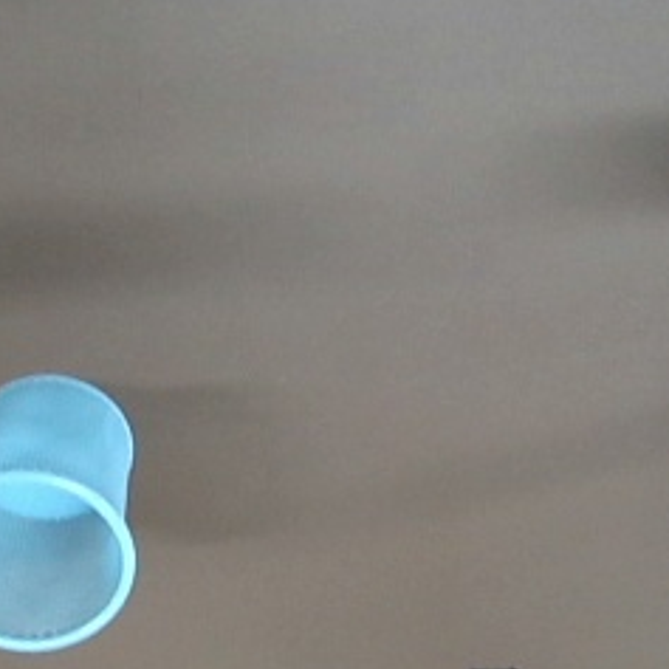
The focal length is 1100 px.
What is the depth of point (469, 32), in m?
0.48
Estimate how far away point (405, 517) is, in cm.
57.3
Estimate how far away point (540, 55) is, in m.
0.48
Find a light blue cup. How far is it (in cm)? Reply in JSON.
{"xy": [35, 520], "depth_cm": 52.4}
